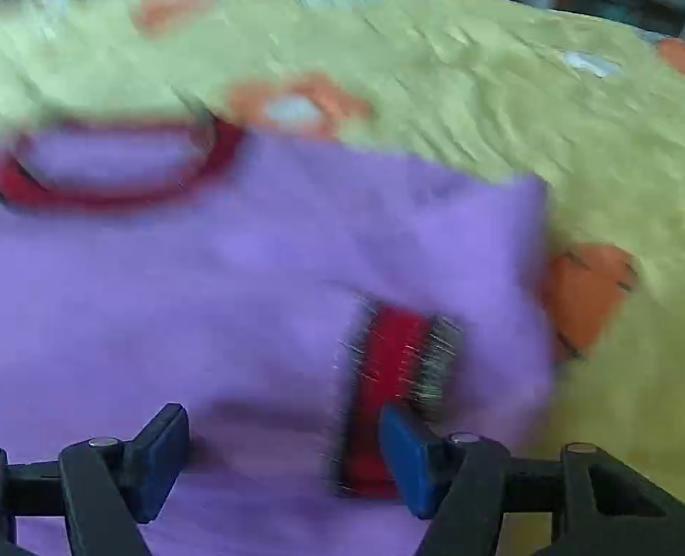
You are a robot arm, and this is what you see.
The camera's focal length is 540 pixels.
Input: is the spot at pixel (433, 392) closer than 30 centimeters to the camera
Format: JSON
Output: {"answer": true}
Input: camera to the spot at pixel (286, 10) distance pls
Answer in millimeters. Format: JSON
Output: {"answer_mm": 531}
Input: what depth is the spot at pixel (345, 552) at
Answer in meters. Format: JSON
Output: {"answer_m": 0.133}
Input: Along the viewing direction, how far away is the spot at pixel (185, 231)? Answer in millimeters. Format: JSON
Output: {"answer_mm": 245}
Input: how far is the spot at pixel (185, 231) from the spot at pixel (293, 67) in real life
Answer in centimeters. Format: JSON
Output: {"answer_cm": 21.4}
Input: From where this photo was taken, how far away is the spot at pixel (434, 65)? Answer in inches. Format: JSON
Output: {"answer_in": 15.6}
